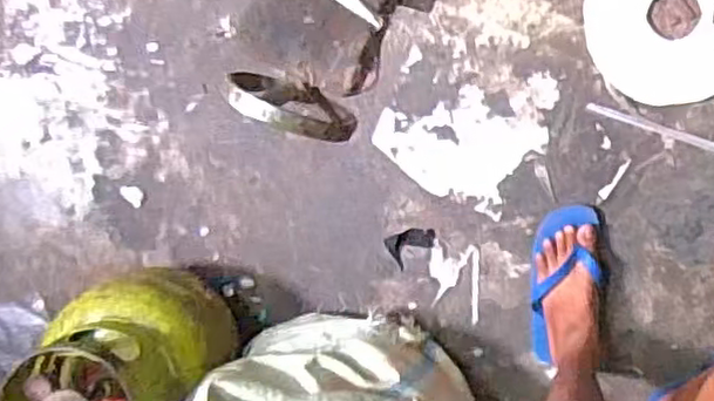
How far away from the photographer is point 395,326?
1.233 meters

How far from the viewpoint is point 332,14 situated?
0.527 m

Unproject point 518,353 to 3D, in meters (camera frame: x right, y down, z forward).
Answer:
(0.276, 0.253, 1.266)

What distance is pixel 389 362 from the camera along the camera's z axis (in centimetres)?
115.9

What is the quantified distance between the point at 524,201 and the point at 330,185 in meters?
0.316

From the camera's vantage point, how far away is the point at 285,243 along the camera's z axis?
51.13 inches

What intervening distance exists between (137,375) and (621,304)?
0.694 metres

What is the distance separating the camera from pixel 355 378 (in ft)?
3.659

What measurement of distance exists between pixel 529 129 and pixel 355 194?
0.986 ft

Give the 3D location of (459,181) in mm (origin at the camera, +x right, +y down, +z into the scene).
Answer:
(169, -32, 1208)

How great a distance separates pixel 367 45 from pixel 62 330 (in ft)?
2.739

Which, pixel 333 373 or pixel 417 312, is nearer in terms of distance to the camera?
pixel 333 373

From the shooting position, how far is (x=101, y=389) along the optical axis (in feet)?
3.911

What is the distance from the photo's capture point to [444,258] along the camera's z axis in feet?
4.093

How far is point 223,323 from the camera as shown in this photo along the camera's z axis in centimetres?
129.3

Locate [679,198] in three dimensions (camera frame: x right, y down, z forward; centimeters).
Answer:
(50.7, 0.2, 111.6)

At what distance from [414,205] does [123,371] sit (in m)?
0.453

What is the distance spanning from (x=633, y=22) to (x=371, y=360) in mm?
638

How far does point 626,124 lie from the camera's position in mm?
1113

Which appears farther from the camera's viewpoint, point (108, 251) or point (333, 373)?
point (108, 251)
